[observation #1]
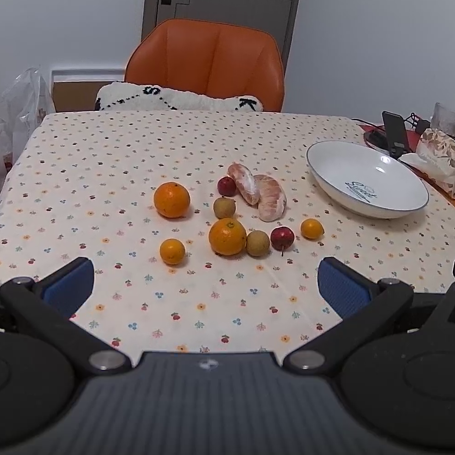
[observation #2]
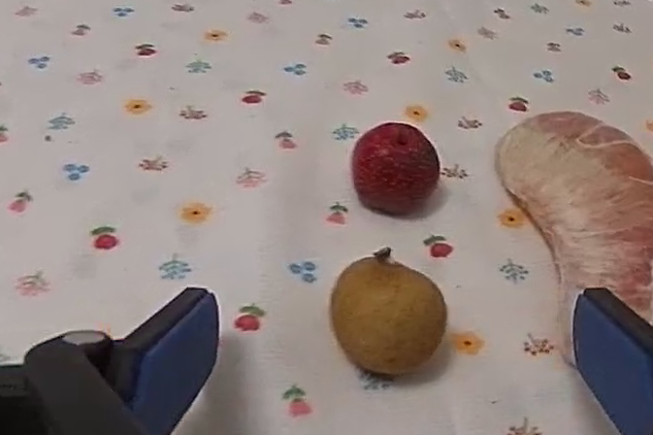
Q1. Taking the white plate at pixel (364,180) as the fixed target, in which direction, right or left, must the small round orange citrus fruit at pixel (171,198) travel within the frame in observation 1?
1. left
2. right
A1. 2

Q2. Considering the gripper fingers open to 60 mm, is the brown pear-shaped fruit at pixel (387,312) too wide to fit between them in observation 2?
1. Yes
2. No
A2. 2

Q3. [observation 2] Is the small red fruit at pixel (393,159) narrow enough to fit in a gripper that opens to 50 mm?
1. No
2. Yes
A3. 2

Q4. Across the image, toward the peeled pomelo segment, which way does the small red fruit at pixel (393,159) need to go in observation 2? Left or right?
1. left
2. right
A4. 2

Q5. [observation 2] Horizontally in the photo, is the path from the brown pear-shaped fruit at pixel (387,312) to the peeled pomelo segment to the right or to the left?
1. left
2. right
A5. 2

